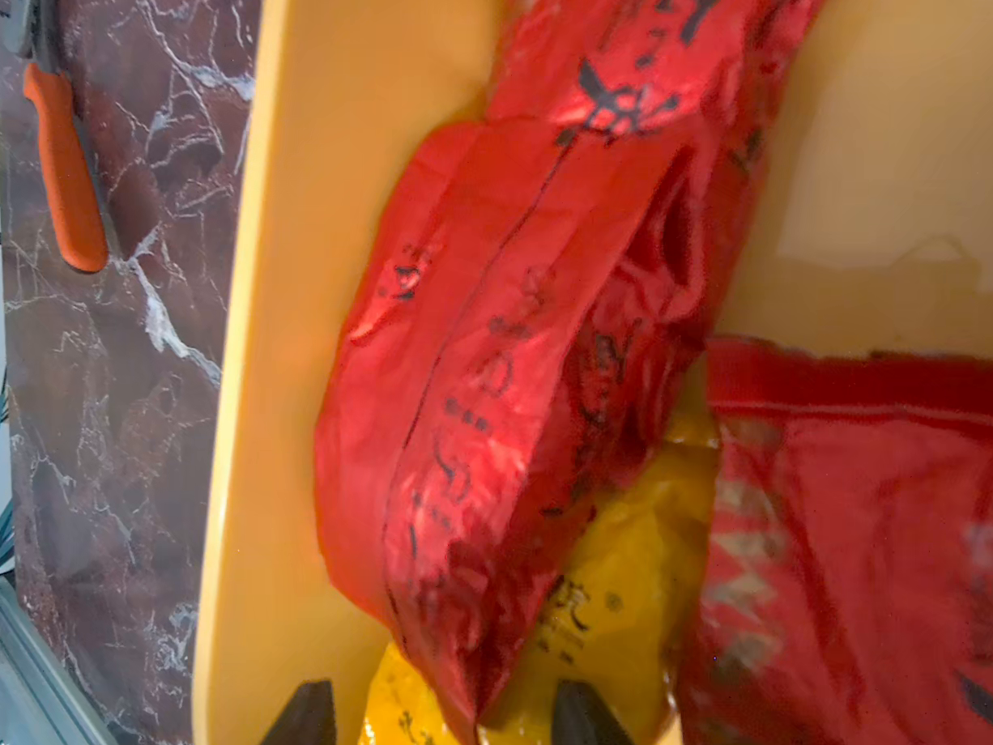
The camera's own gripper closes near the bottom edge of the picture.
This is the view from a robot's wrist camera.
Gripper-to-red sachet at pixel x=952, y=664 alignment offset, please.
0.064 m to the right; 0.029 m up
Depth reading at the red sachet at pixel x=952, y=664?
0.068 m
